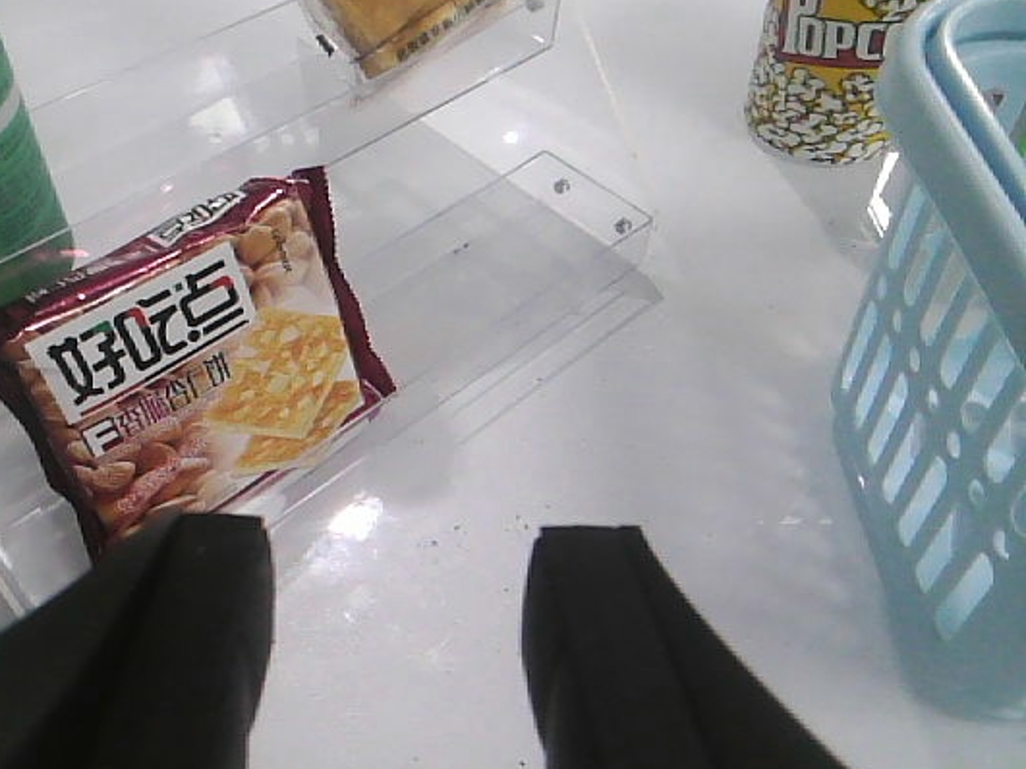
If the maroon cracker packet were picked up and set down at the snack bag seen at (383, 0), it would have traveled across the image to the right.
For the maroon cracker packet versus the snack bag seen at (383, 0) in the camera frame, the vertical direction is down.
